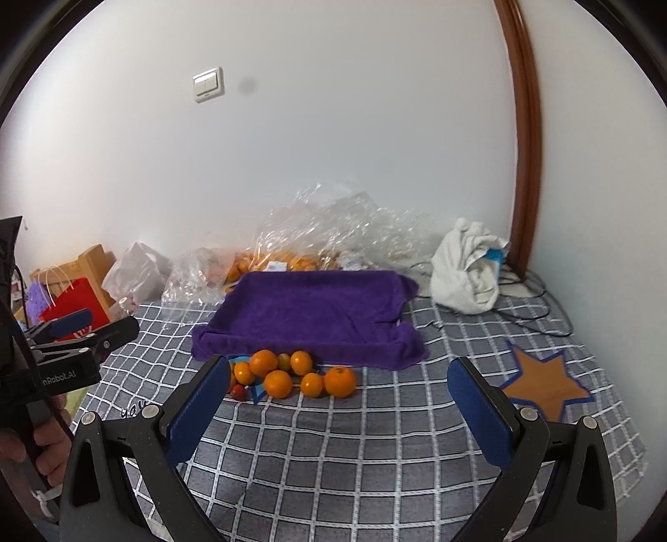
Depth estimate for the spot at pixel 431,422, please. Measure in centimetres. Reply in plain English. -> The distance between the lens and the spot at pixel 431,422 is 26.9 cm.
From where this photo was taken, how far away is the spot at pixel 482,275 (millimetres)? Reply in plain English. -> The camera sees the spot at pixel 482,275 at a depth of 445 mm.
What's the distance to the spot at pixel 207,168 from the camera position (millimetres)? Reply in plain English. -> Looking through the camera, the spot at pixel 207,168 is about 580 mm away.
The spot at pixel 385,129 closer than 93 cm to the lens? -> Yep.
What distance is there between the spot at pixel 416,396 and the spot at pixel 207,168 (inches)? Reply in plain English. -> distance from the spot at pixel 416,396 to the spot at pixel 207,168 is roughly 27.8 in
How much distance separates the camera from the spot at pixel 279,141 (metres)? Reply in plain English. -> The spot at pixel 279,141 sits 0.544 m from the camera.
